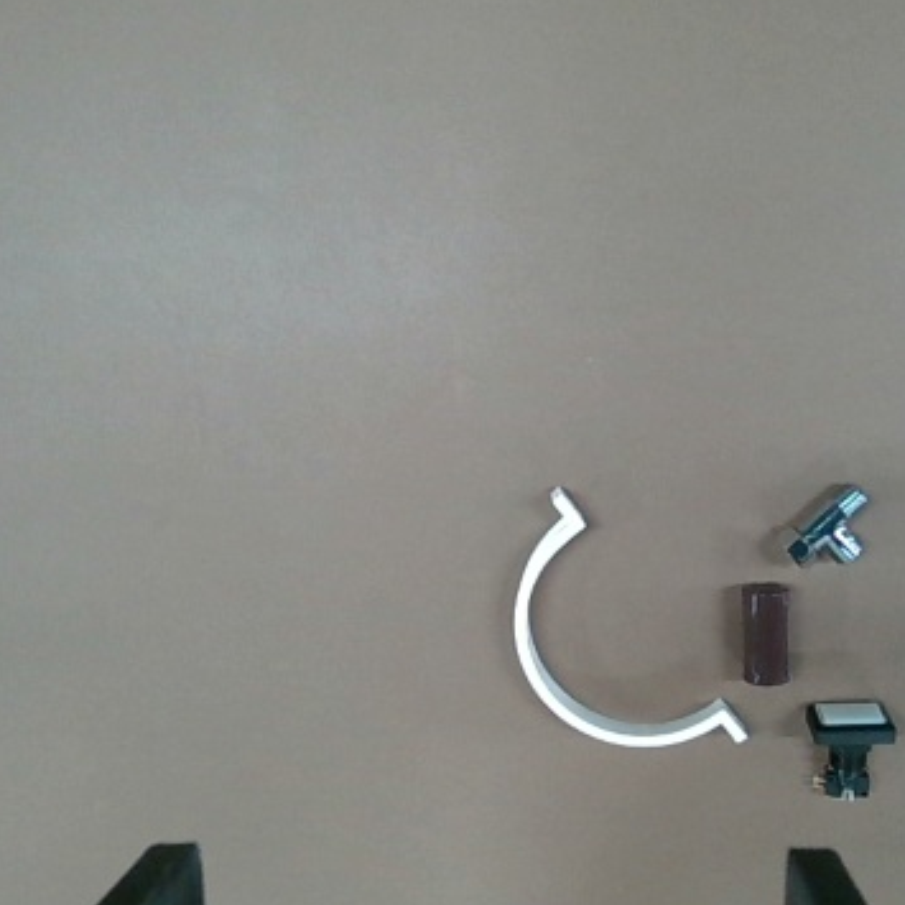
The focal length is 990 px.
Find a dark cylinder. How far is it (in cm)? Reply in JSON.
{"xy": [766, 602], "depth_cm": 61.5}
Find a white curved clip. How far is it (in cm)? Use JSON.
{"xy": [595, 725], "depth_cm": 63.9}
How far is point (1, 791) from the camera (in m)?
0.693
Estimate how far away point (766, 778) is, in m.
0.660
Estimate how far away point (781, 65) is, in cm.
58.0
